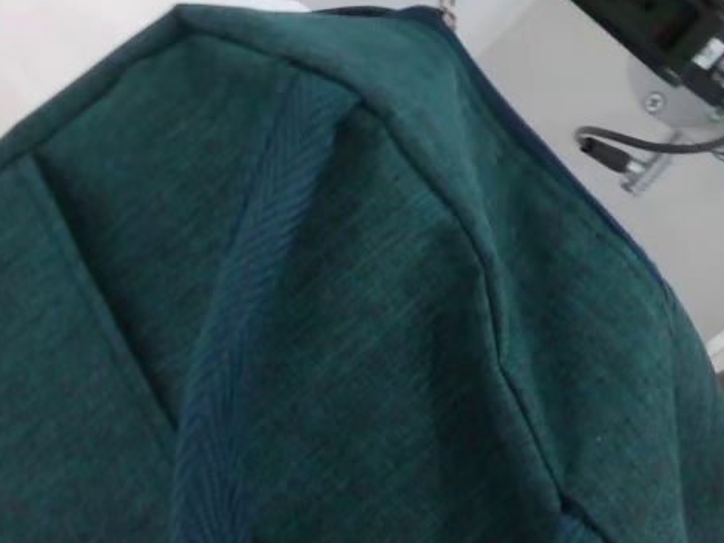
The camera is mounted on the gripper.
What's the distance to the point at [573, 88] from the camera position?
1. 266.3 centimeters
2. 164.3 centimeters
2.
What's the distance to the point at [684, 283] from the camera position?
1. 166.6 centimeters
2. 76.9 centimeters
1.
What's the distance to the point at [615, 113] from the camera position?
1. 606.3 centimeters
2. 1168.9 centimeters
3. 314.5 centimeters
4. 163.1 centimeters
4.
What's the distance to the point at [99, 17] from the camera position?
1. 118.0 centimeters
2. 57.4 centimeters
2.
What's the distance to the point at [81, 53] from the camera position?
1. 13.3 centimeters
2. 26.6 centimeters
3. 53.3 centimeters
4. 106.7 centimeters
3.
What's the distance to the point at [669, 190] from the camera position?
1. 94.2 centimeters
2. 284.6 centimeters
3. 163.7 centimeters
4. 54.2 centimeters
3.
